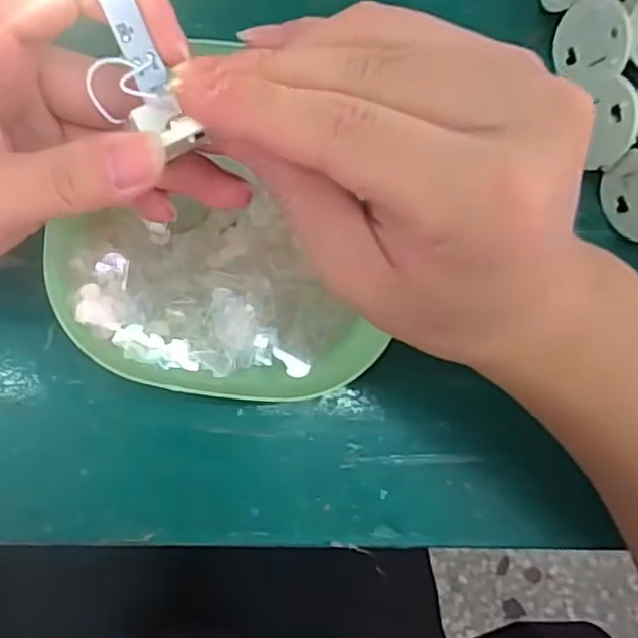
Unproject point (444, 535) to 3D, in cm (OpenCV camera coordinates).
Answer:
(4.8, 9.1, 29.4)

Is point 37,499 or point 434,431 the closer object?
point 37,499

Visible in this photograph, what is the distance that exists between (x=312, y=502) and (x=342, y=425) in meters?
0.04

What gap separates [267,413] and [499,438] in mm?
99

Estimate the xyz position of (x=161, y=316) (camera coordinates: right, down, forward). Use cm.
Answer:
(-6.7, -0.1, 26.7)

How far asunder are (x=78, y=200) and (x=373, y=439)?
172 mm

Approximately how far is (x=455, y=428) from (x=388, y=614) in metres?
0.26

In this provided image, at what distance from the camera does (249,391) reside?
0.27 meters

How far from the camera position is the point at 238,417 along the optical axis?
10.90 inches

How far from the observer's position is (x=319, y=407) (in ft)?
0.94

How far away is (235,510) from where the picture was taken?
0.27m

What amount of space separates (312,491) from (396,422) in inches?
1.84

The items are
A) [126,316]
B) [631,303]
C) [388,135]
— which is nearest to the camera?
[388,135]

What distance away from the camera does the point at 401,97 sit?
0.17 m

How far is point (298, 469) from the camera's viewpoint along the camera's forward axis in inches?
11.10

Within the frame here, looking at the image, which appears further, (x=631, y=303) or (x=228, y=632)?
(x=228, y=632)

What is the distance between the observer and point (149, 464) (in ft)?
0.87

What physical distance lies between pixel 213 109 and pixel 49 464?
17.0 cm

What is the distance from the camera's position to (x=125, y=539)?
0.26 m

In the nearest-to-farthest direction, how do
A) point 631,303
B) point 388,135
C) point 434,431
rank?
point 388,135, point 631,303, point 434,431

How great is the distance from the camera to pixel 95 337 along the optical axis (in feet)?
0.83

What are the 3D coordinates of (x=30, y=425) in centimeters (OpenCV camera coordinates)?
(-12.1, 4.5, 25.7)

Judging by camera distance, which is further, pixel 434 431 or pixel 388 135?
pixel 434 431
